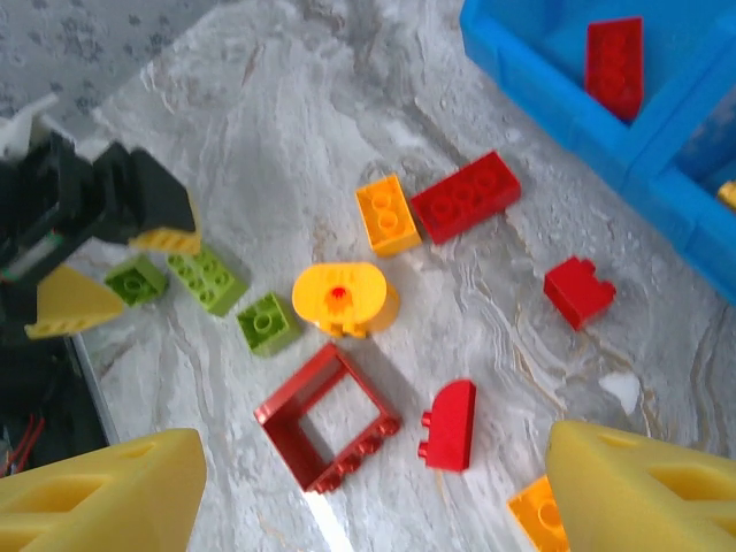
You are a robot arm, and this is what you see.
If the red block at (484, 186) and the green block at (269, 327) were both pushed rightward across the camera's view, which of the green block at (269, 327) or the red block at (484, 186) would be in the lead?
the red block
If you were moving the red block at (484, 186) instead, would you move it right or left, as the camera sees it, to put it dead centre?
left
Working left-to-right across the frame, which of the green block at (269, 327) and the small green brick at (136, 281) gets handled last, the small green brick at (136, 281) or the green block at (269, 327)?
the green block
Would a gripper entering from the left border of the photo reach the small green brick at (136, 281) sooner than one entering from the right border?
yes
